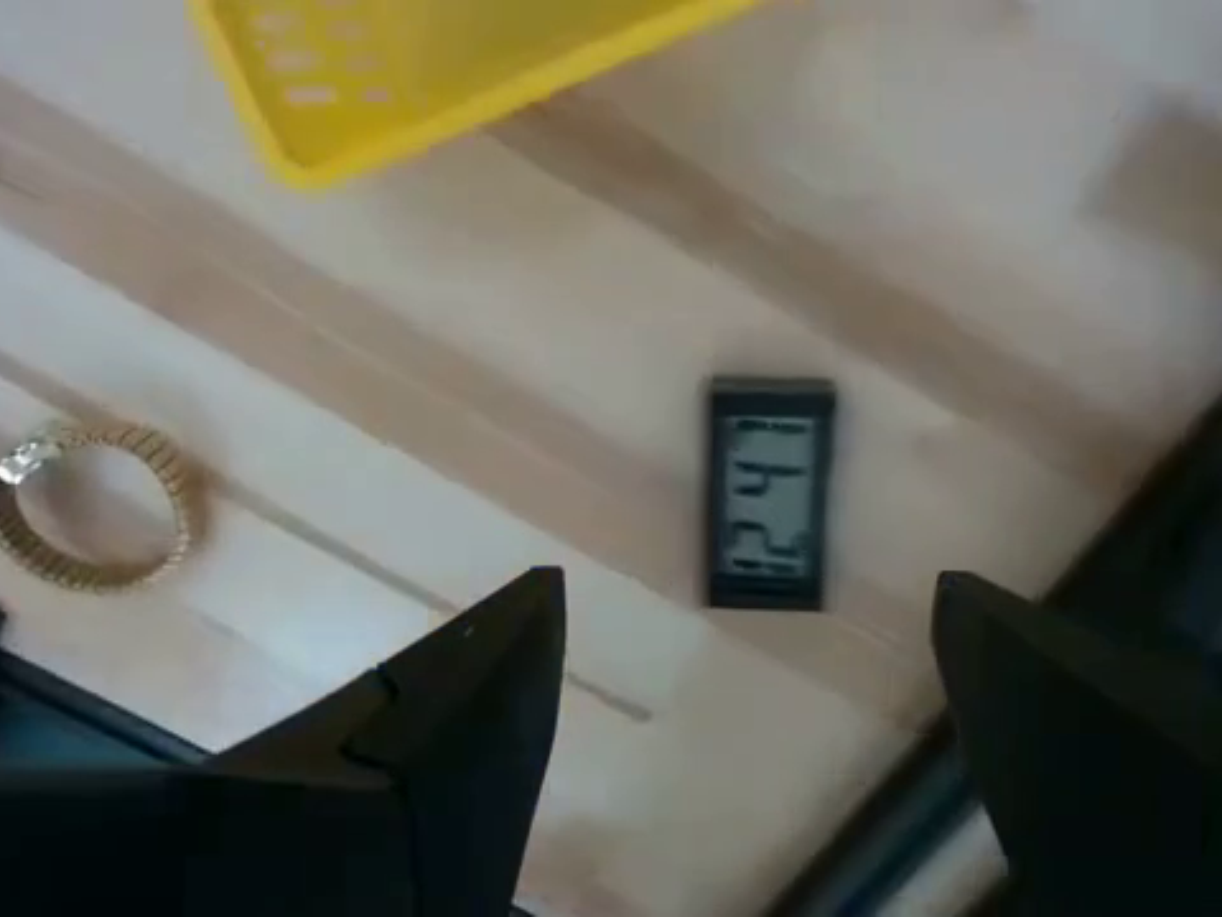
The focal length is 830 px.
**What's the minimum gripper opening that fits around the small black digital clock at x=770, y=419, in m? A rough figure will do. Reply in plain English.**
The width of the small black digital clock at x=770, y=419 is 0.03m.

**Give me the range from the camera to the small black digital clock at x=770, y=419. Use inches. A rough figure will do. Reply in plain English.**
Relative to the camera, the small black digital clock at x=770, y=419 sits at a depth of 8in.

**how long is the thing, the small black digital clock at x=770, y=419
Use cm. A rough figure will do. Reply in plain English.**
The longest side of the small black digital clock at x=770, y=419 is approximately 6cm.

